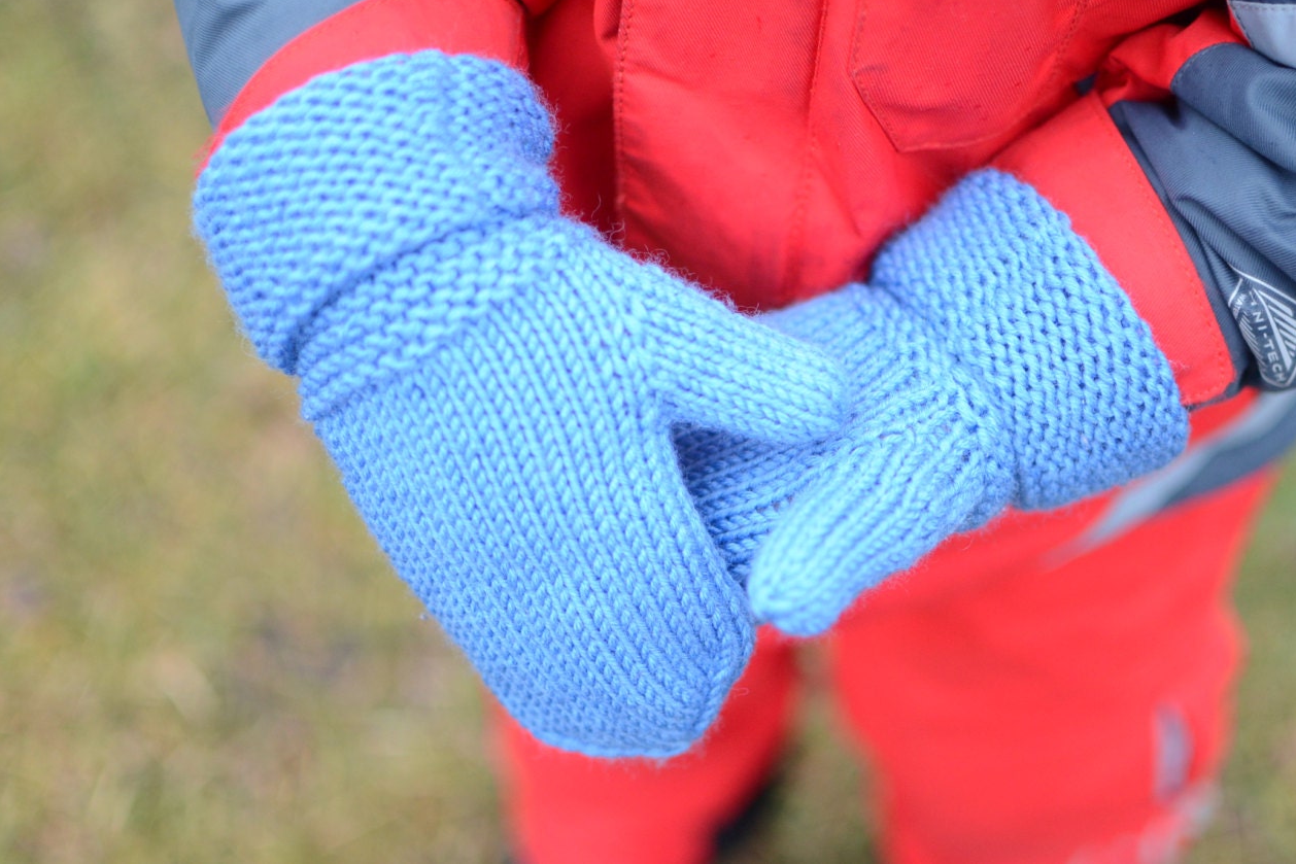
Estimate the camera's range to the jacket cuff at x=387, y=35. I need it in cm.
35.4 cm.

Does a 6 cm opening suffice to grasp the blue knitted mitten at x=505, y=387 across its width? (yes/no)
No.

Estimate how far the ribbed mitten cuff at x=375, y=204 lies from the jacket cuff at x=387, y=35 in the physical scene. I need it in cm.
4.4 cm.

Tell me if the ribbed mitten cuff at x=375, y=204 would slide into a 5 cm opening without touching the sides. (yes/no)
No.

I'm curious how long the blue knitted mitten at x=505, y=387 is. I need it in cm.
16.9 cm.

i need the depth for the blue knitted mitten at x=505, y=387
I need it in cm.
34.2 cm.

